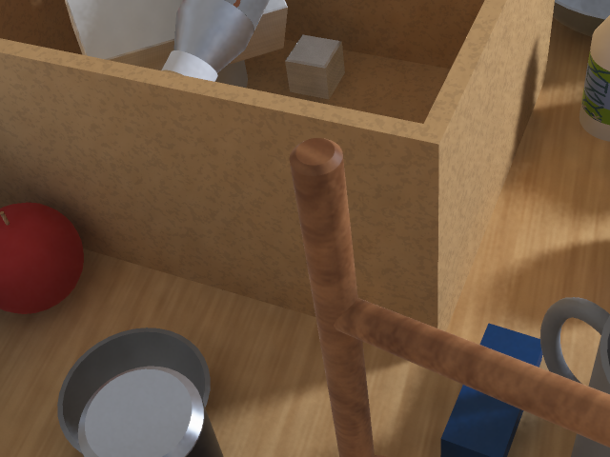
Input: Which is farther out, the point at x=393, y=307 or the block at x=315, y=67?
Output: Given the point at x=393, y=307 and the block at x=315, y=67, the farther one from the lens is the block at x=315, y=67.
Input: Which is farther out, the point at x=439, y=41 or the point at x=74, y=328?
Output: Given the point at x=439, y=41 and the point at x=74, y=328, the farther one from the lens is the point at x=439, y=41.
Input: Which is farther out, the point at x=356, y=37 or the point at x=230, y=32?
Output: Given the point at x=356, y=37 and the point at x=230, y=32, the farther one from the lens is the point at x=356, y=37.
Input: Which is farther out, the point at x=484, y=426 or the point at x=352, y=323?
Output: Given the point at x=484, y=426 and the point at x=352, y=323, the farther one from the lens is the point at x=484, y=426.
Input: how far away is the point at x=74, y=328 from the point at x=484, y=426
Output: Taking depth into account, the point at x=484, y=426 and the point at x=74, y=328 are 26.4 centimeters apart.
